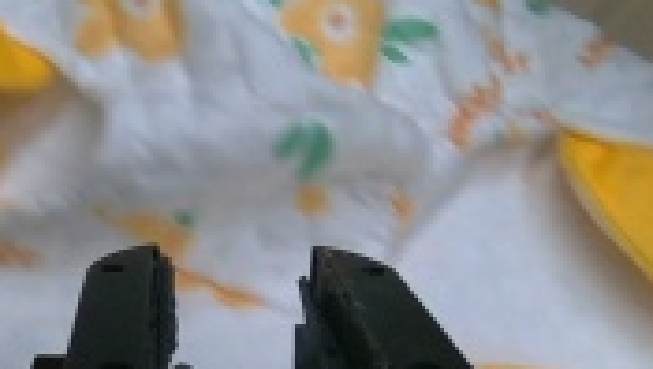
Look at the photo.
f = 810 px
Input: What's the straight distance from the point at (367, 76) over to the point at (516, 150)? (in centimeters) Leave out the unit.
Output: 4.8
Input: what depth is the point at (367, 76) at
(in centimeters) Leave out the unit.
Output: 19.3
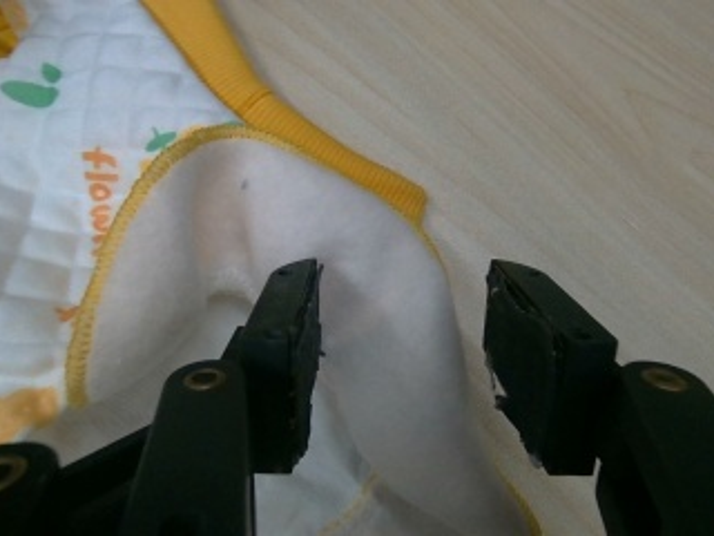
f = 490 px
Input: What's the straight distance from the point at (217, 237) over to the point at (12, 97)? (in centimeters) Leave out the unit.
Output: 7.3
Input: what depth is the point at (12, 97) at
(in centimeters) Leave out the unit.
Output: 12.0
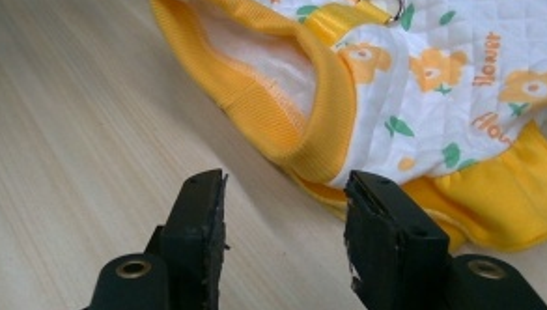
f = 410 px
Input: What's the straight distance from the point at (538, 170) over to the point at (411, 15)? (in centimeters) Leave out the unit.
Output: 10.0
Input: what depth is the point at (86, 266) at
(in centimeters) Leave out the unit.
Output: 16.7
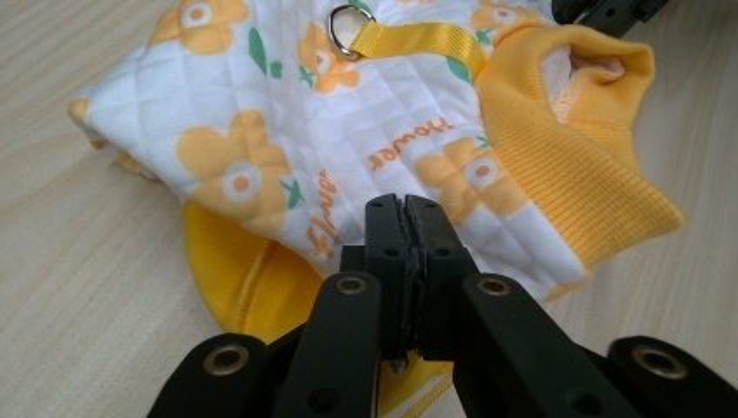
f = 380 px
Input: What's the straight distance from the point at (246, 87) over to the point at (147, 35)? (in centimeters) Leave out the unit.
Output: 10.4
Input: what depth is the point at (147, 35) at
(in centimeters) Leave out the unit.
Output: 15.7
